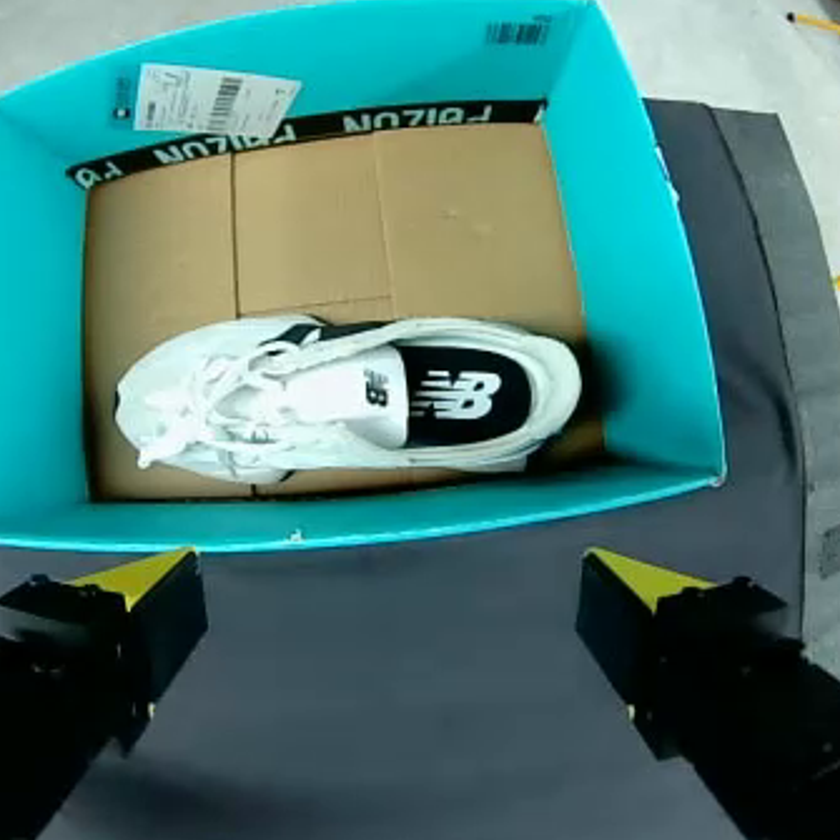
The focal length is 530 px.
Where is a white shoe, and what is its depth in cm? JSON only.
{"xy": [252, 399], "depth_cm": 28.8}
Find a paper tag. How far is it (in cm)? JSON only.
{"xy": [181, 99], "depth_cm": 30.5}
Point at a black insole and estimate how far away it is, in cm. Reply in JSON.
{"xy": [470, 394], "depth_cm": 31.9}
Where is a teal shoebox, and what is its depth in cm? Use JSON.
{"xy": [402, 61], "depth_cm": 30.5}
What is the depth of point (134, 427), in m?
0.31
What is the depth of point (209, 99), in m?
0.31
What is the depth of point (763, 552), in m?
0.35
